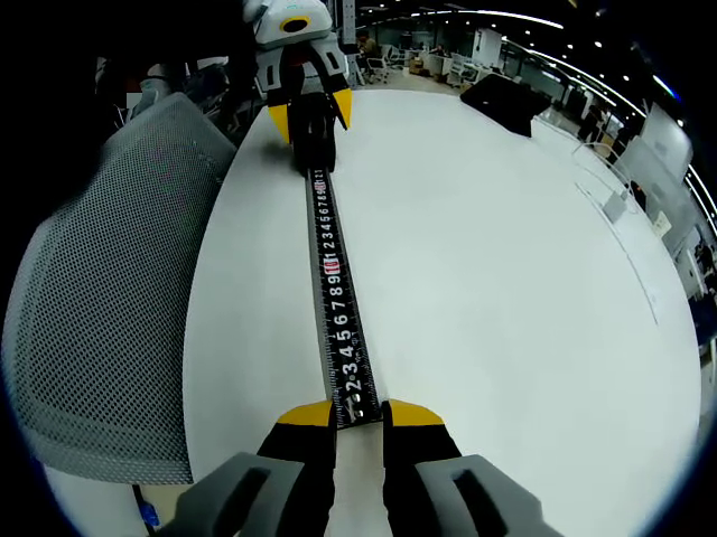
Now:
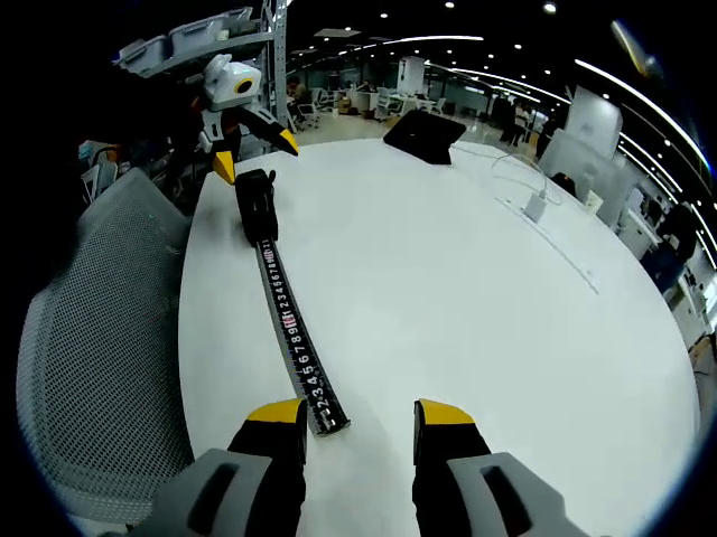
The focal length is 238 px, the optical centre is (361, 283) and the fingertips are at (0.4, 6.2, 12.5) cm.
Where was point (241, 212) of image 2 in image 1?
[291, 136]
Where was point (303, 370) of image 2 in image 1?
[336, 335]
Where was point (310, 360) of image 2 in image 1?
[349, 323]
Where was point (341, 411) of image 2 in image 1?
[375, 399]
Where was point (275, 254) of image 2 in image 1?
[327, 186]
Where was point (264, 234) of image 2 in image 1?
[318, 163]
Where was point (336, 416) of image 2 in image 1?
[367, 407]
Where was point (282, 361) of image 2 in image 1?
[313, 314]
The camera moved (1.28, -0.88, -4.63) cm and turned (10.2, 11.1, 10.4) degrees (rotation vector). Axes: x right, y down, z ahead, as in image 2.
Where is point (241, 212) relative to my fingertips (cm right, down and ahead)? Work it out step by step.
In image 1: (291, 136)
Lens distortion: too large to triangulate
Depth by eye ≈ 26.7 cm
Right of the camera ≈ -15.3 cm
Down from the camera ≈ -9.2 cm
Offset = (right, down, depth) − fingertips = (-15.3, -9.2, 26.7) − (0.4, 6.2, 12.5) = (-15.7, -15.4, 14.2) cm
If I closed now, would that point be between the fingertips? no
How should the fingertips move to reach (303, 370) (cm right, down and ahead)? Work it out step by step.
In image 1: (336, 335)
Lens distortion: too large to triangulate
Depth by eye ≈ 17.4 cm
Right of the camera ≈ -4.6 cm
Down from the camera ≈ 6.9 cm
Offset = (right, down, depth) − fingertips = (-4.6, 6.9, 17.4) − (0.4, 6.2, 12.5) = (-5.0, 0.7, 4.9) cm
If I closed now, would that point be between the fingertips? no
